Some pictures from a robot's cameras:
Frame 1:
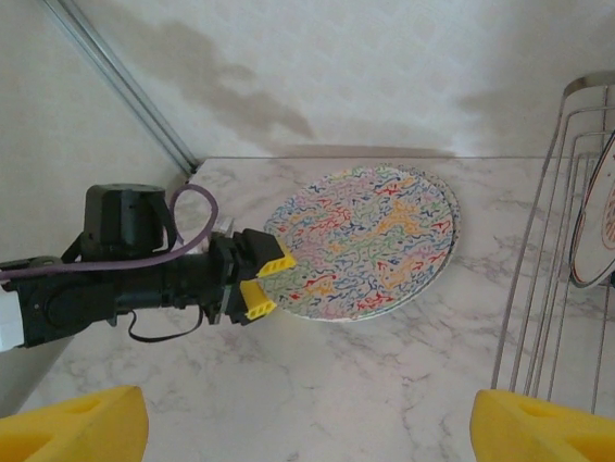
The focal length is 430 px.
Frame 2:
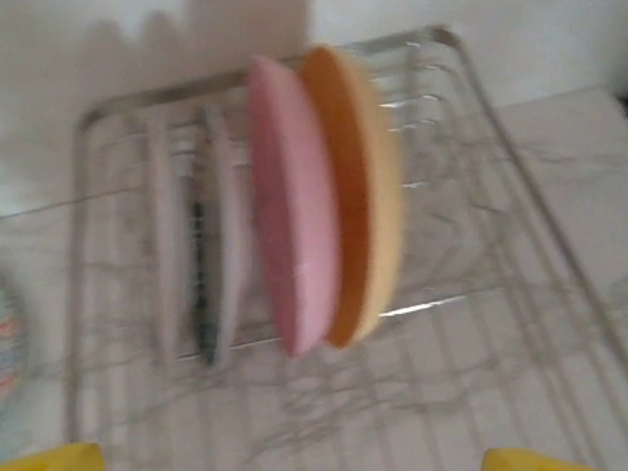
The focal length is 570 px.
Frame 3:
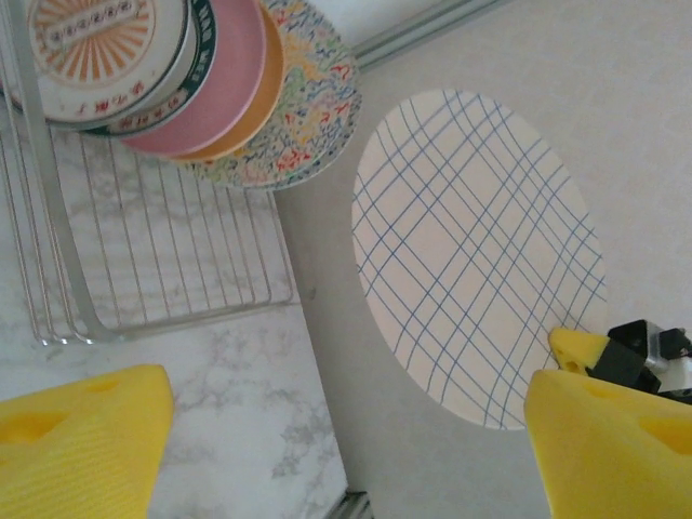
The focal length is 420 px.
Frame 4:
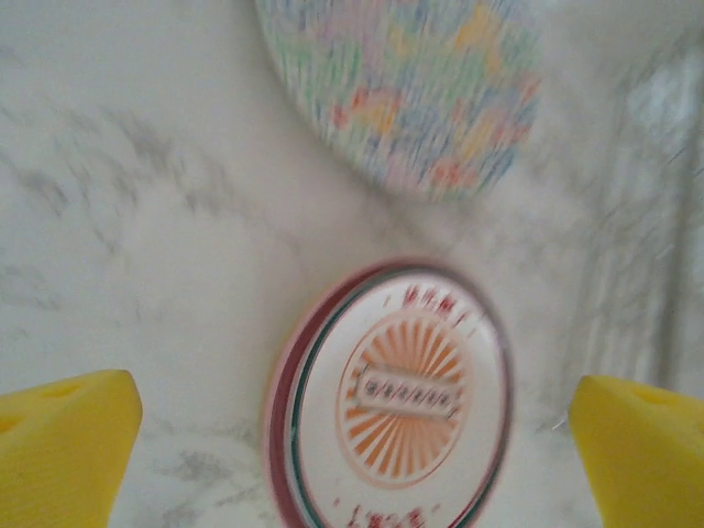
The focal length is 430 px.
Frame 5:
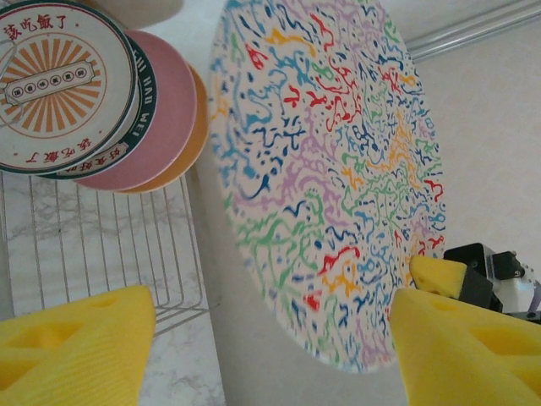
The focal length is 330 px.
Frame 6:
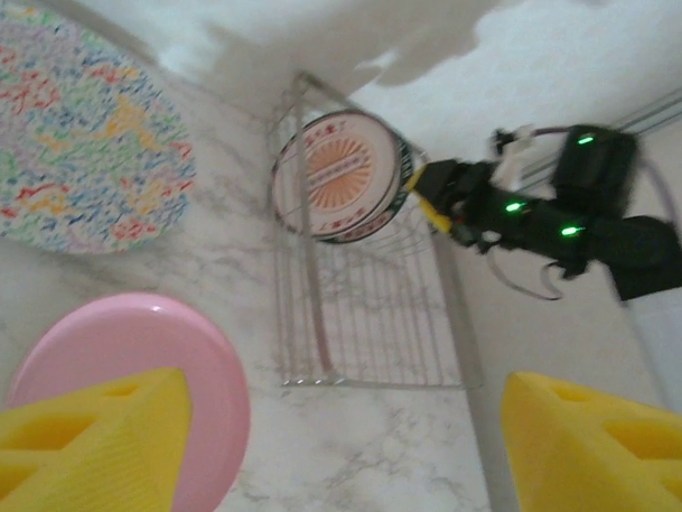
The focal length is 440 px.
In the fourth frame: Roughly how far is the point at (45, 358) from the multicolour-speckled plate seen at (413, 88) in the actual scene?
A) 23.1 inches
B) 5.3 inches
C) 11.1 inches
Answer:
C)
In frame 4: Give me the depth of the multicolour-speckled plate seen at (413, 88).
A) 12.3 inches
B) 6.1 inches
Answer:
A)
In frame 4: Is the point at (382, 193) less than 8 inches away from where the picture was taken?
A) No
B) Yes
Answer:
A)
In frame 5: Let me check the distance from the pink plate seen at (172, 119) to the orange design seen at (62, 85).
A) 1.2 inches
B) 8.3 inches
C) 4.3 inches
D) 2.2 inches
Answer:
C)
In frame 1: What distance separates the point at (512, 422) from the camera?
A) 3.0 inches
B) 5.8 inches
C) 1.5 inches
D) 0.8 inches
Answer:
A)
